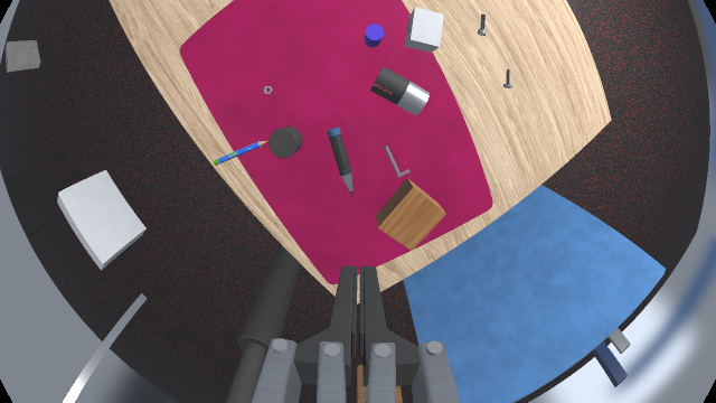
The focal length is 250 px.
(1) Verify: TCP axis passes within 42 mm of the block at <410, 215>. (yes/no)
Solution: No
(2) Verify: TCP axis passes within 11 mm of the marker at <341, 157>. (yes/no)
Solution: No
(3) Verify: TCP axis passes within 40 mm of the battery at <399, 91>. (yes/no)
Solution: No
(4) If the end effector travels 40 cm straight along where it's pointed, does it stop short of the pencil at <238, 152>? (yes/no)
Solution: No
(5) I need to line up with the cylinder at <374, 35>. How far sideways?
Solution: From here, 1.5 cm to the right.
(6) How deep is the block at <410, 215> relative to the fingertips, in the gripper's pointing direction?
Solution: 18.9 cm along the approach axis.
